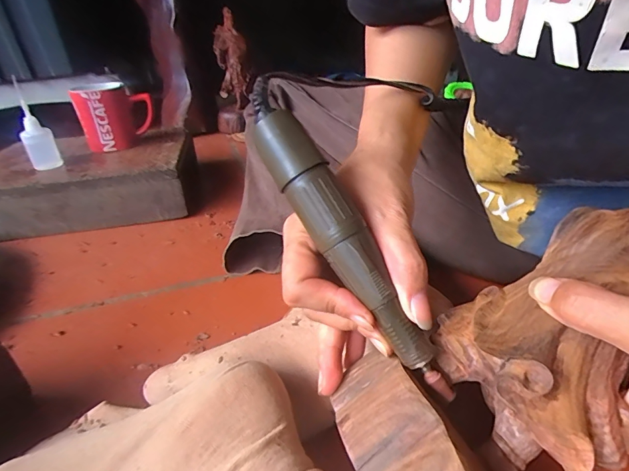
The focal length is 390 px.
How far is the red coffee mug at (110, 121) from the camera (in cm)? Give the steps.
Edges: (73, 107), (153, 107)
Real size across the line of sight: about 12.8 cm
Size in pixels = 153 - 73 = 80 px
Depth = focal length * real size / size in pixels = 390 * 12.8 / 80 = 62.4 cm
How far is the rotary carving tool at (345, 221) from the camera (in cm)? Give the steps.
Edges: (421, 85), (443, 398)
Real size across the line of sight: about 15.6 cm
Size in pixels = sqrt((443 - 421)^2 + (398 - 85)^2) = 314 px
Depth = focal length * real size / size in pixels = 390 * 15.6 / 314 = 19.4 cm
